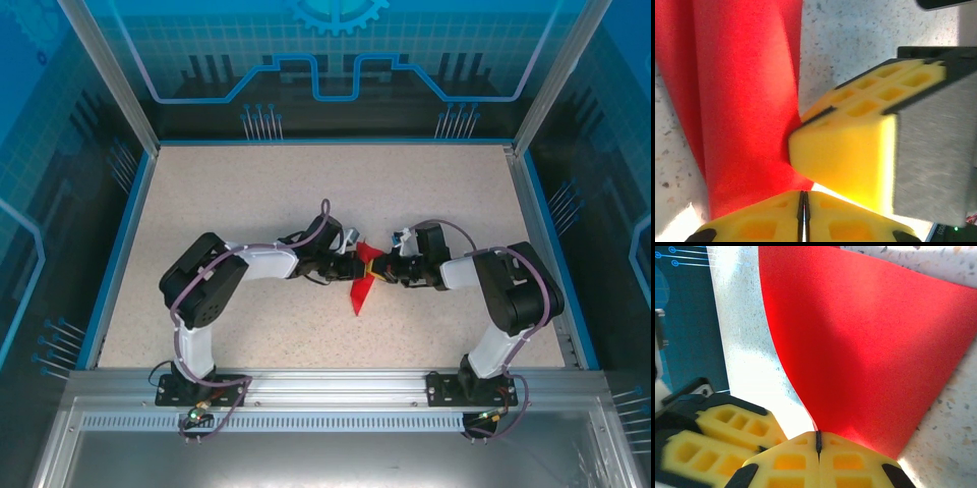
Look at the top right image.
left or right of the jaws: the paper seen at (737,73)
left
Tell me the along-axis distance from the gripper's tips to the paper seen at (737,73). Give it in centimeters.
1.4 centimeters
